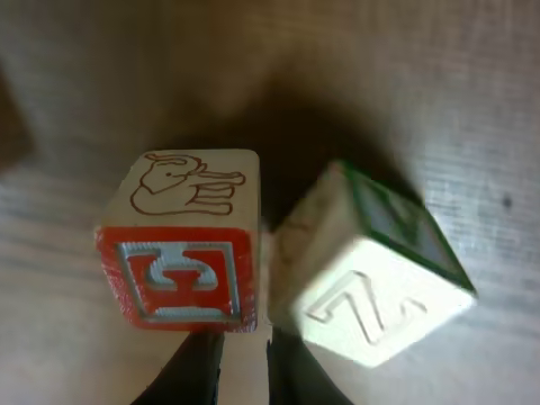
If I'm looking through this camera, how far away is the spot at [450, 83]?
1. 7.9 centimetres
2. 13.2 centimetres
1. 7.9 centimetres
Is the spot at [381, 171] less than 4 centimetres out from the lens?
1. No
2. Yes
1. No
Could you estimate how far the spot at [437, 62] is from the camera?
1. 18.5 centimetres
2. 4.9 centimetres
3. 11.9 centimetres
4. 7.7 centimetres
4. 7.7 centimetres
How far back from the spot at [302, 161] is the spot at [52, 369] along the optical axis?
1. 3.3 centimetres
2. 9.8 centimetres
3. 5.7 centimetres
3. 5.7 centimetres
Give me the depth of the spot at [110, 141].
1. 12.4 centimetres
2. 17.8 centimetres
3. 6.1 centimetres
4. 8.7 centimetres
4. 8.7 centimetres
Under 20 centimetres from the camera, the spot at [465, 95]?
1. No
2. Yes
2. Yes
